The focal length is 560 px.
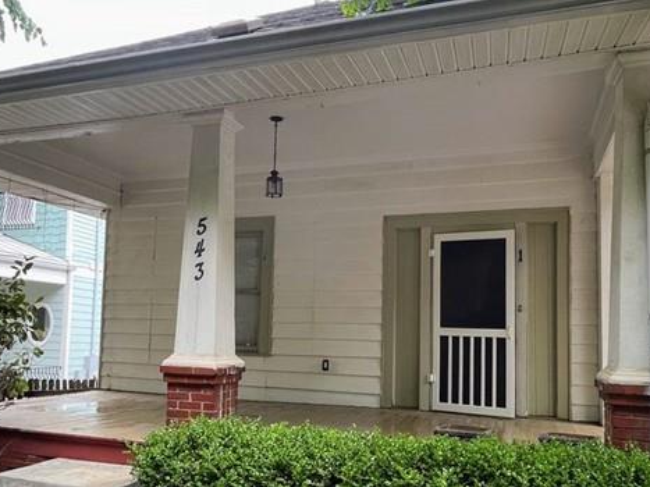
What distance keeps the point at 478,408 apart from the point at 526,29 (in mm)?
3700

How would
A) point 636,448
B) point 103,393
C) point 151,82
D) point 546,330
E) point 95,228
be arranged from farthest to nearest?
point 95,228, point 103,393, point 546,330, point 151,82, point 636,448

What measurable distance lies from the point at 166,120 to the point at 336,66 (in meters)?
1.64

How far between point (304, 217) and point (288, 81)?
2804mm

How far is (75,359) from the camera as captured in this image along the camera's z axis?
41.0ft

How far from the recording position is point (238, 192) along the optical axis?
6686mm

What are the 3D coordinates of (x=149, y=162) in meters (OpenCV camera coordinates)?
(-2.03, -0.90, 6.49)

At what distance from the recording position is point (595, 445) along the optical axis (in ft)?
9.68

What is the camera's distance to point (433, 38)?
3154 mm

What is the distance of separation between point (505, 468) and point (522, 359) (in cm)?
292

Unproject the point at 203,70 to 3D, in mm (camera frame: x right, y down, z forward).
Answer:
(-773, -1075, 3631)

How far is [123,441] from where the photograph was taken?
13.0 feet

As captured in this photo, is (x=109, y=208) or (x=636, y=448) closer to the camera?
(x=636, y=448)

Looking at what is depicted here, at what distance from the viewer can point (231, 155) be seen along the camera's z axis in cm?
431

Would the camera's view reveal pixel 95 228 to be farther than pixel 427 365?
Yes

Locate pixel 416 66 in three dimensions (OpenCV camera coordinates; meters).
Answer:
(0.55, -1.05, 3.49)

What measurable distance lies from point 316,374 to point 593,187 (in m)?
3.37

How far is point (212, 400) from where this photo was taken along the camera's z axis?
3876 millimetres

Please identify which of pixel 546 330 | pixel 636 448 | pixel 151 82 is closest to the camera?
pixel 636 448

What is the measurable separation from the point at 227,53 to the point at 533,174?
339 cm

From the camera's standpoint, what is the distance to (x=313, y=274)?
632 centimetres

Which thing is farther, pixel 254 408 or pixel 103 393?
pixel 103 393

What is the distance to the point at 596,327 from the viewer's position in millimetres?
5185
